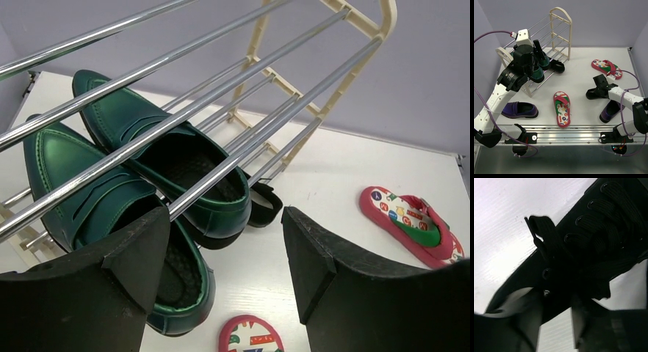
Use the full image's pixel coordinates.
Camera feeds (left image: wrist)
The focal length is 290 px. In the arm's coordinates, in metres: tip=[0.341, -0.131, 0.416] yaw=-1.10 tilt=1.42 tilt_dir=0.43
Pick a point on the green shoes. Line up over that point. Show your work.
Green shoes: pixel (168, 158)
Where the gripper would land: (198, 263)
Offset right in the image: about -0.037 m
Offset up in the image: about 0.128 m
Image right, in the arm's axes = (cos(yaw), sin(yaw)) = (cos(-1.10), sin(-1.10)) = (0.454, -0.891)
Image up, in the arm's axes = (-sin(yaw), cos(yaw)) = (0.891, 0.454)
Move = offset right * image right + offset up * image up = -0.037 * (0.454, -0.891) + 0.128 * (0.891, 0.454) = (0.097, 0.091) m
Target = tip + move = (0.341, -0.131) + (0.097, 0.091) = (0.438, -0.040) m
Length of the move = sqrt(0.097^2 + 0.091^2) = 0.133 m
Lined up before moving (within 0.02 m)? 0.133 >= 0.02, so no
